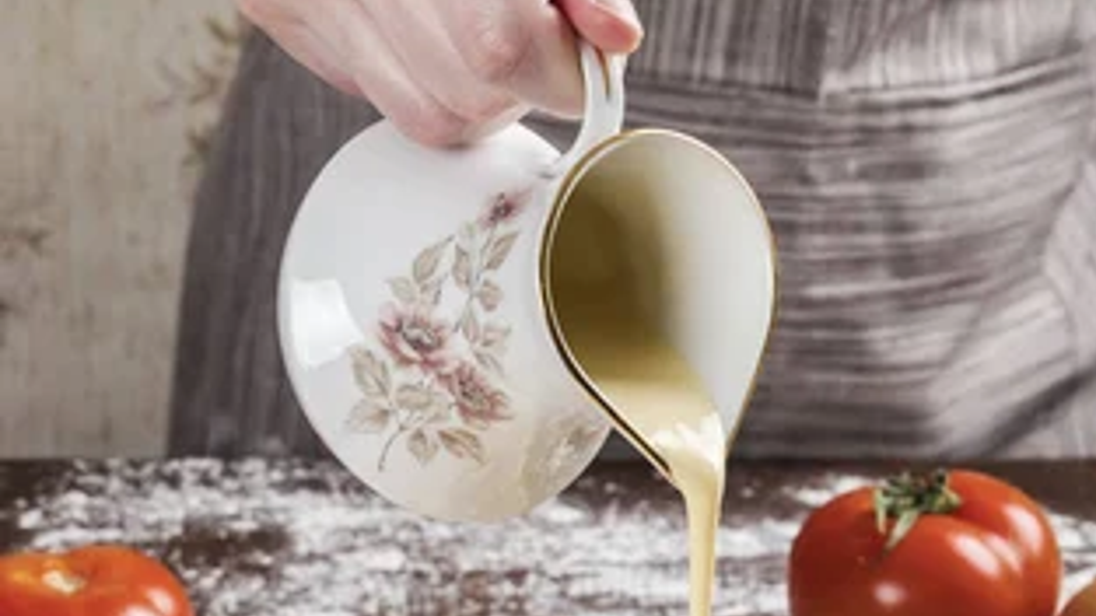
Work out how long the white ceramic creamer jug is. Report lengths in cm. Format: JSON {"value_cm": 11}
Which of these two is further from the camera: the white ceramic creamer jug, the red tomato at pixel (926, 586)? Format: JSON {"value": "red tomato"}
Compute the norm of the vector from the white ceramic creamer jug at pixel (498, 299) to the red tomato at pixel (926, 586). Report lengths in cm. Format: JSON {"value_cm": 27}
